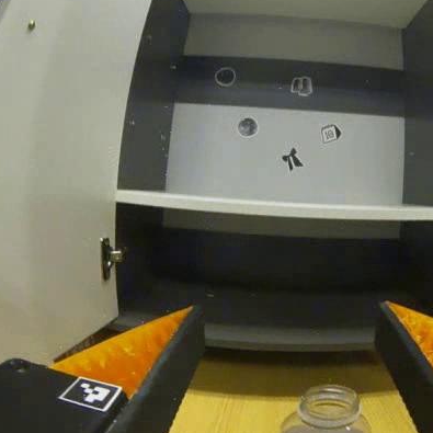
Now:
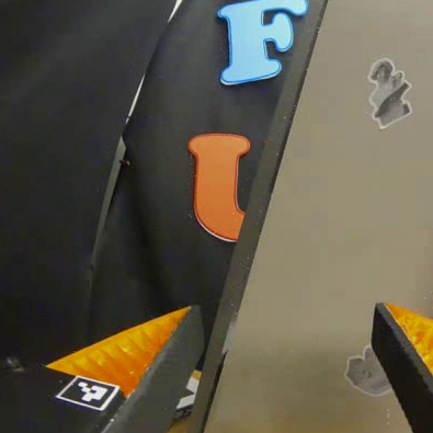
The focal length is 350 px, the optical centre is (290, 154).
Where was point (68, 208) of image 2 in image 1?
hidden
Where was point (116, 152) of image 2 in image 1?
hidden
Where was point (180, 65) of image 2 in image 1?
hidden
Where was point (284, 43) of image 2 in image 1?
hidden
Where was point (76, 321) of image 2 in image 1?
hidden
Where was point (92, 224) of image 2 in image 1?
hidden
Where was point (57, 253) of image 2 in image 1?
out of view
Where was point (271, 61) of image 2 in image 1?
hidden
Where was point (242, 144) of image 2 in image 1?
hidden
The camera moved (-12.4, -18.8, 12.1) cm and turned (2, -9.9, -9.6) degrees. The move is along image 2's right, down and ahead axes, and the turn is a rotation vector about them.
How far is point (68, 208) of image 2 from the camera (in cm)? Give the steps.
Match in image 1: hidden, so can't triangulate
Depth by eye: about 68.1 cm
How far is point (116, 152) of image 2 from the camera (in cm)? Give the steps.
Match in image 1: hidden, so can't triangulate
Depth by eye: about 83.0 cm
